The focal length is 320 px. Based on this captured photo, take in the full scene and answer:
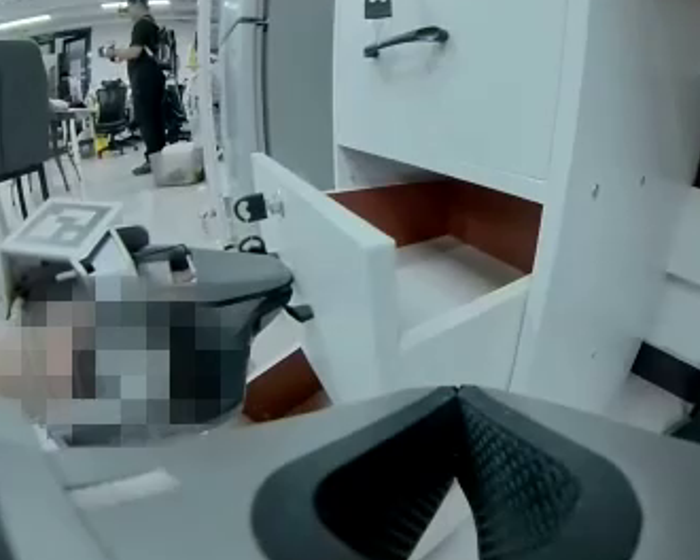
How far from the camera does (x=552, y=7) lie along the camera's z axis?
99 mm

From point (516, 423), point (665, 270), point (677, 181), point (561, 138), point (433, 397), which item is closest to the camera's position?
point (516, 423)

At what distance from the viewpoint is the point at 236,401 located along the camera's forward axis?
0.229 metres

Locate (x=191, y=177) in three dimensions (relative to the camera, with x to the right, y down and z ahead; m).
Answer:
(-1.191, -0.704, 2.322)

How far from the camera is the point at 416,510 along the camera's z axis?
0.303 ft

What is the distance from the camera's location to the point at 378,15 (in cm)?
19.3

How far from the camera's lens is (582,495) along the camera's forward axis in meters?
0.046

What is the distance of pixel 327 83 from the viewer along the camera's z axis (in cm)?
66.1

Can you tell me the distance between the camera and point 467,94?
0.557ft

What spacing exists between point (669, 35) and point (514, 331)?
26.5 cm

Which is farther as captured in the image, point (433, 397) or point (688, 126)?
point (688, 126)

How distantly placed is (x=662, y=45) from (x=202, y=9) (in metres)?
1.239

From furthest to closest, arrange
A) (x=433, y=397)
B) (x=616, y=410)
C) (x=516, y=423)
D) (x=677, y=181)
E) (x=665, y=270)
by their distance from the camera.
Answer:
(x=616, y=410), (x=665, y=270), (x=677, y=181), (x=433, y=397), (x=516, y=423)

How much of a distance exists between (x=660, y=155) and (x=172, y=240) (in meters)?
1.609

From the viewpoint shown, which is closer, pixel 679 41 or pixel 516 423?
pixel 516 423

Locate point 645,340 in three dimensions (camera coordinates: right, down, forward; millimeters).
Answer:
(564, 148, 457)

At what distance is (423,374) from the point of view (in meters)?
0.155

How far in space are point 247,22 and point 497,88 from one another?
62.8cm

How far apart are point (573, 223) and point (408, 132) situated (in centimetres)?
15.5

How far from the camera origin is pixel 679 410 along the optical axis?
15.36 inches

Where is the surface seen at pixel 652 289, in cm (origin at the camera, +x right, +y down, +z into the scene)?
(42.7, 3.2, 33.0)

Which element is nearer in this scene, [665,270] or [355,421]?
[355,421]

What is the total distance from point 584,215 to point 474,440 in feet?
0.457
